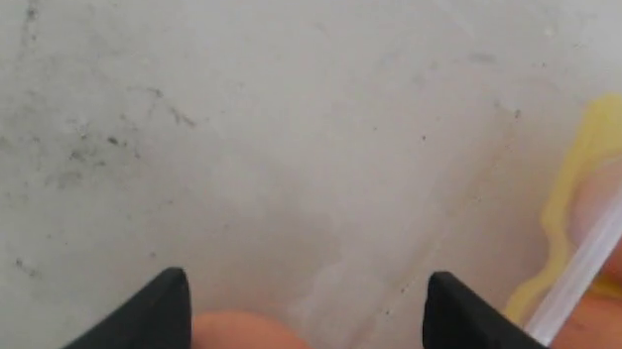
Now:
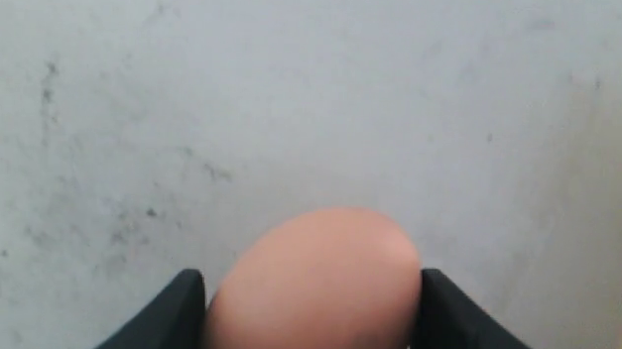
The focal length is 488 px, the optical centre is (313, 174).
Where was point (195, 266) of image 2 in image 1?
[145, 197]
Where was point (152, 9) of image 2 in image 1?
out of view
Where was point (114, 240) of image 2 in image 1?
[72, 157]
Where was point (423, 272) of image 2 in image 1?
on the gripper
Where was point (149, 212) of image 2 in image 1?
[110, 139]
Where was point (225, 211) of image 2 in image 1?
[181, 153]
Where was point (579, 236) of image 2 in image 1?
[474, 231]
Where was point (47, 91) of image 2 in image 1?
[32, 10]
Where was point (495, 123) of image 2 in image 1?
[426, 125]
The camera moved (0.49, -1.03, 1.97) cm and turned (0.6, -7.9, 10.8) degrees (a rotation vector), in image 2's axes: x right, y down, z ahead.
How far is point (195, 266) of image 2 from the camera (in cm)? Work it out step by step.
Match in image 1: (145, 197)
Lens distortion: small
Without the rotation = (145, 197) rotated by (-0.6, 7.9, -10.8) degrees = (224, 225)
Shift in y = 225 - 266 = -41 px
Pixels from centre = 225 - 174 = 51 px
Depth = (focal length * move down - pixels from centre * move ahead) / shift = (488 * (-1.03) - 51 * 1.97) / (-41) = (-502.64 - 100.47) / (-41) = -603.11 / (-41) = 14.7 cm
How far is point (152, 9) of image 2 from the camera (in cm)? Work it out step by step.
Match in image 1: out of view, so can't triangulate
Estimated depth: about 14.8 cm
